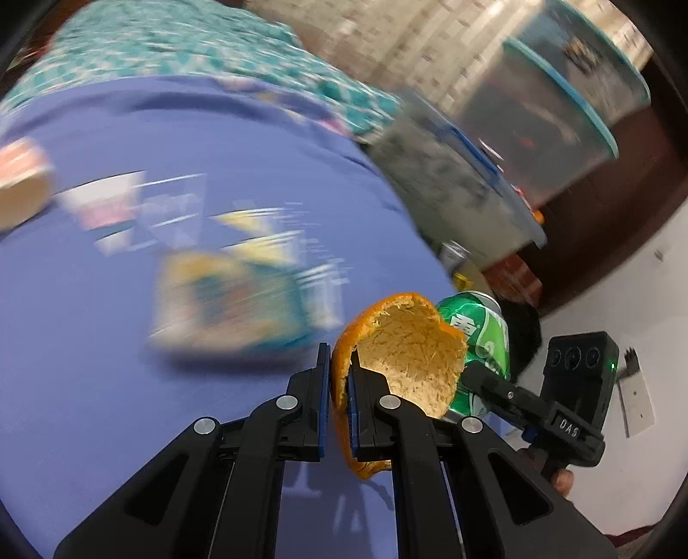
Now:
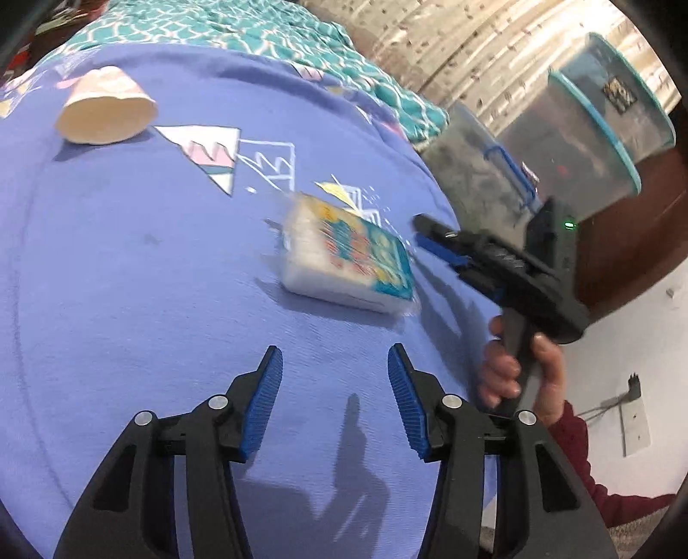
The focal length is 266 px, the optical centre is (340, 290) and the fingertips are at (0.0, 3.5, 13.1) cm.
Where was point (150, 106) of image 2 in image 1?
[43, 181]
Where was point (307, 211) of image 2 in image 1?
[181, 271]
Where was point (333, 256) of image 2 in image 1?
[202, 321]
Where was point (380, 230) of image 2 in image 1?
[275, 271]
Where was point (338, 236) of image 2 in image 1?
[214, 294]
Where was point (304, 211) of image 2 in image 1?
[177, 272]
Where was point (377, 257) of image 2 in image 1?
[260, 308]
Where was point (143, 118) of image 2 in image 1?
[39, 195]
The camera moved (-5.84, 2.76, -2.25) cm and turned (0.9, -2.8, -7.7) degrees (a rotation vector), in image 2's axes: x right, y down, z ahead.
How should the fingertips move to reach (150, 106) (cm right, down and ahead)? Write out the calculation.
In image 1: (43, 181)
Lens distortion: too large to triangulate
Depth by eye ≈ 13.2 cm
Right of the camera ≈ -15.3 cm
Down from the camera ≈ -14.8 cm
Offset = (right, down, depth) − fingertips = (-15.3, -14.8, 13.2) − (0.0, 3.5, 13.1) = (-15.3, -18.3, 0.1) cm
Between the fingers? no
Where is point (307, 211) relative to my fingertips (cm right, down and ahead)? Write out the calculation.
In image 1: (181, 271)
Lens distortion: too large to triangulate
Depth by eye ≈ 16.2 cm
Right of the camera ≈ -2.1 cm
Down from the camera ≈ -5.0 cm
Offset = (right, down, depth) − fingertips = (-2.1, -5.0, 16.2) − (0.0, 3.5, 13.1) = (-2.1, -8.5, 3.1) cm
Between the fingers? no
